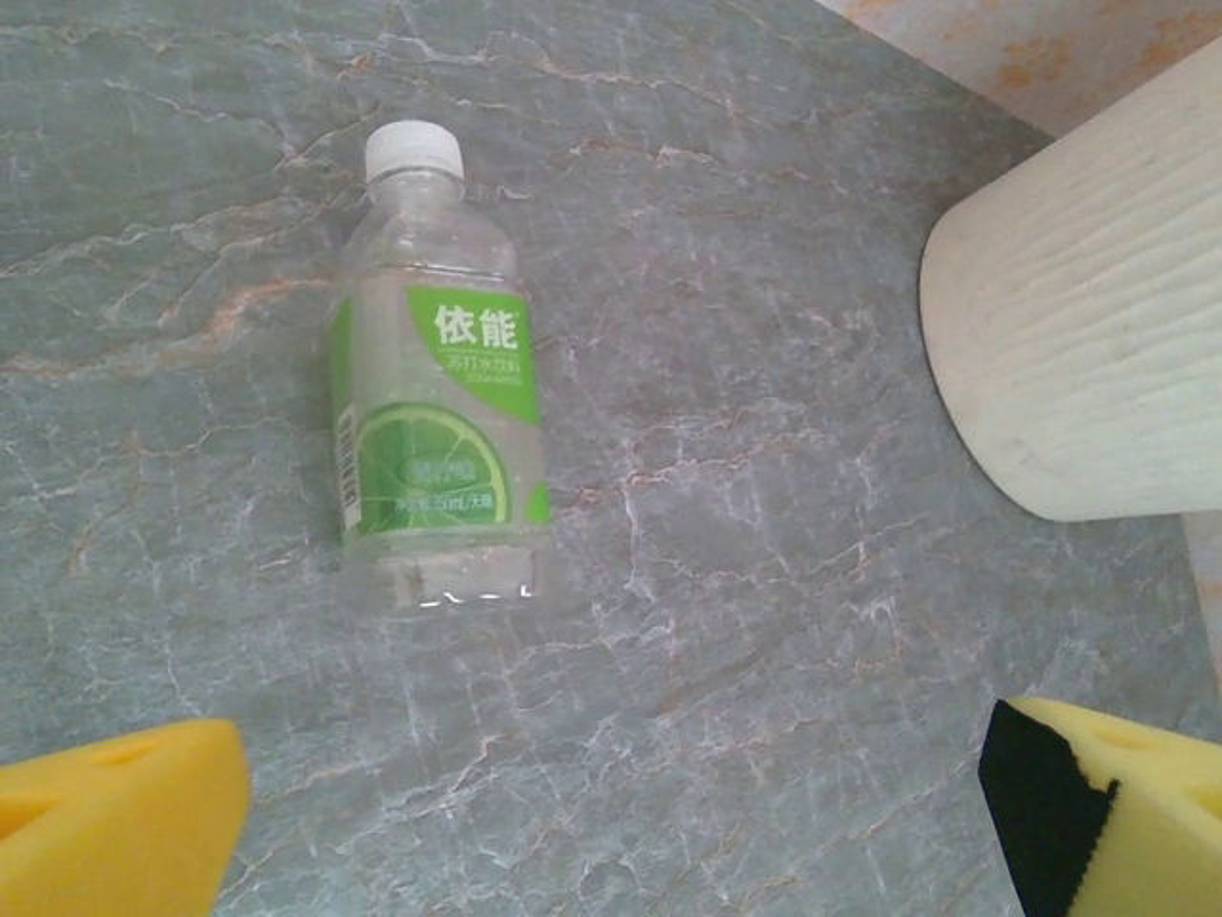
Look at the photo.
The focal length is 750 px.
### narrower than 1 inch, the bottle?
no

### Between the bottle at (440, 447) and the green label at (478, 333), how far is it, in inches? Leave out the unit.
1.5

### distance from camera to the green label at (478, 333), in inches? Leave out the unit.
8.8

